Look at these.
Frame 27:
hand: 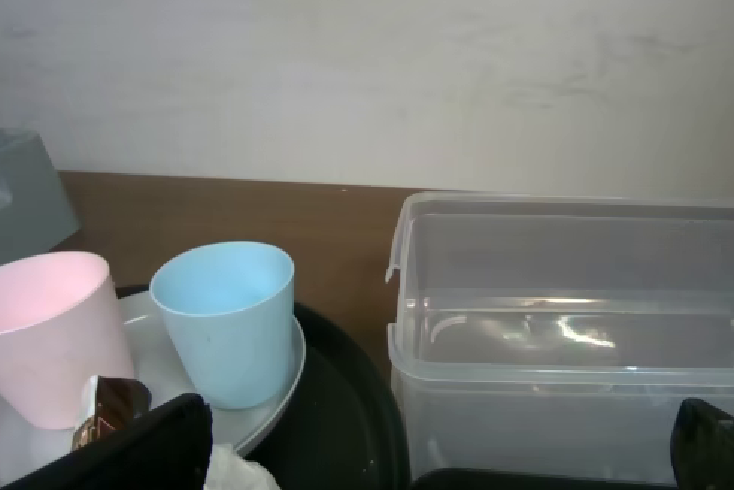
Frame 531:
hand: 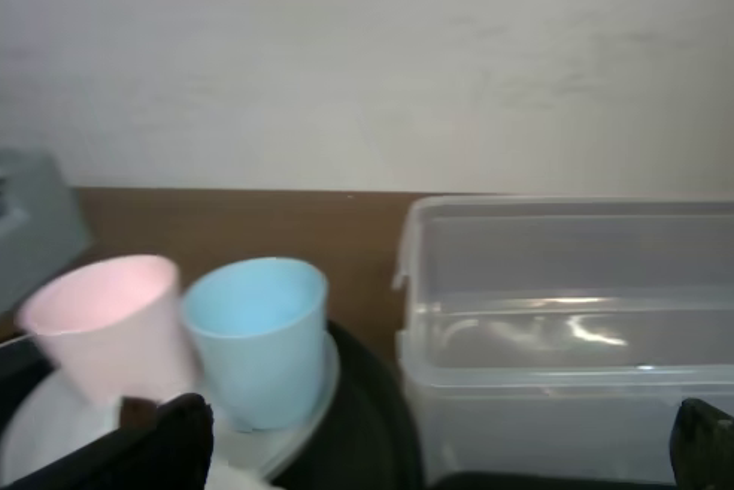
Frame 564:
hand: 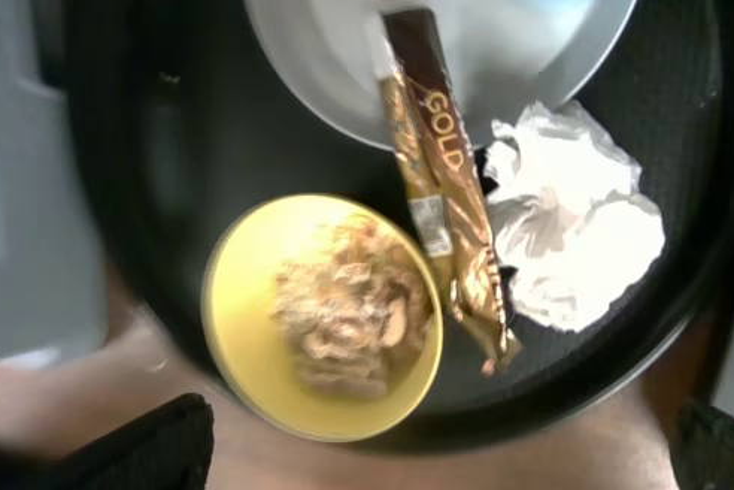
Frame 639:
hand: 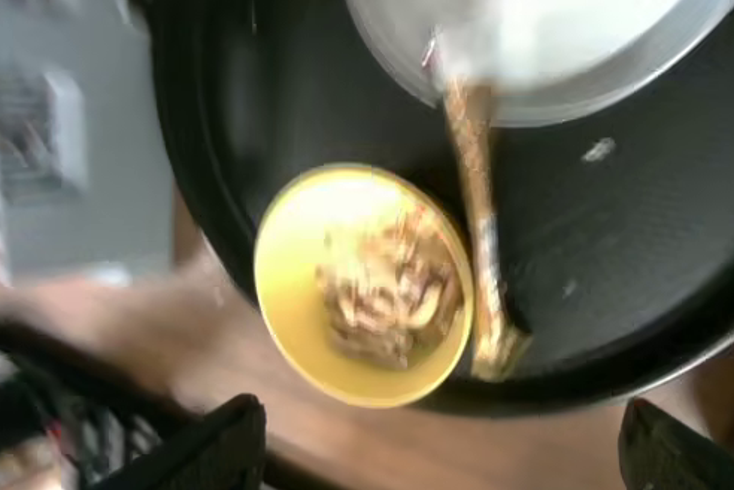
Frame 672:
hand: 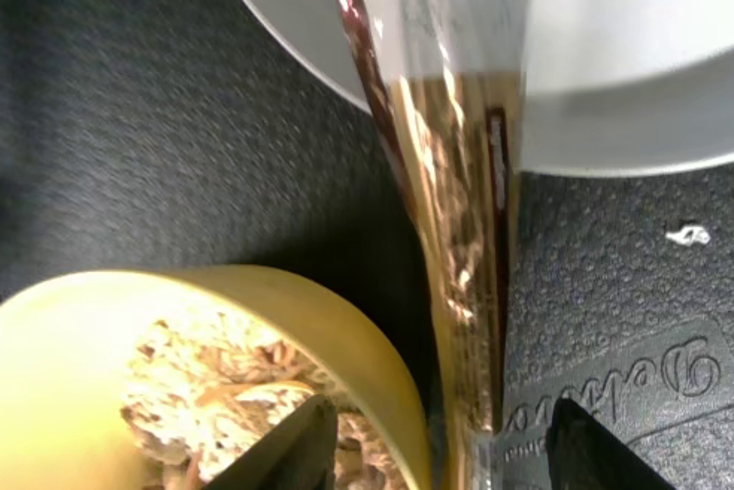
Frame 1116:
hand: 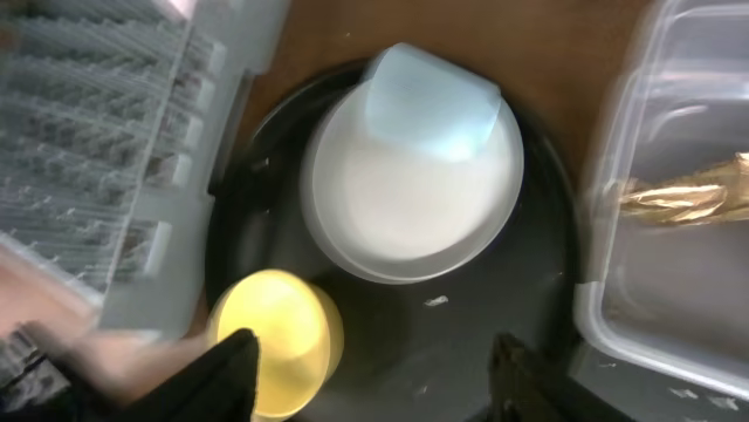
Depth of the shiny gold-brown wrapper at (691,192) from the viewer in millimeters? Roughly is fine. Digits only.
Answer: 233
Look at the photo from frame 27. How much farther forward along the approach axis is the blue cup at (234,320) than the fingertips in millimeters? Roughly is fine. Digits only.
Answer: 136
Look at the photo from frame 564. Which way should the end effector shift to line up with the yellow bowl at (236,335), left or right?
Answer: left
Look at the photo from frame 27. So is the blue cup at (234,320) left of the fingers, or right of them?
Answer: left
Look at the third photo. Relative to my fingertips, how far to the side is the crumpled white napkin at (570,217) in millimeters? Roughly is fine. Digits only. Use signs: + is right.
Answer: 54
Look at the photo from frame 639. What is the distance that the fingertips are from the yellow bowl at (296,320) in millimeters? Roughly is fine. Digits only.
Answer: 188
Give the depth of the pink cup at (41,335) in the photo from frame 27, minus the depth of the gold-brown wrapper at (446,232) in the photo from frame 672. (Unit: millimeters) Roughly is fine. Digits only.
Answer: 165
